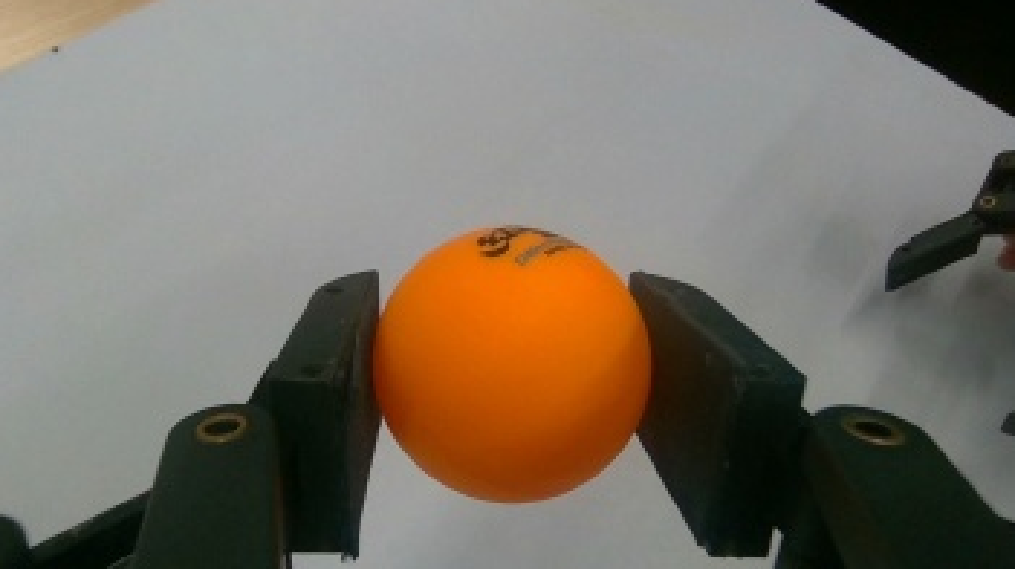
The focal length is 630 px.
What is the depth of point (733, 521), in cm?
7.9
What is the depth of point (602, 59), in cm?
35.5
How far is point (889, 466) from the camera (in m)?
0.064
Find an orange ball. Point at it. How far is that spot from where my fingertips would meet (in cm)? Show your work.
Where the fingertips would meet: at (495, 326), depth ≈ 11.2 cm
Orange ball: at (513, 362), depth ≈ 8.2 cm
Forward = object depth - fingertip depth = 8.2 - 11.2 = -3.0 cm
Right of the fingertips ≈ 0.0 cm
Down from the fingertips ≈ 0.4 cm
Distance = √(forward² + right² + down²) = √((-3.0)² + 0.0² + 0.4²) = 3.0 cm
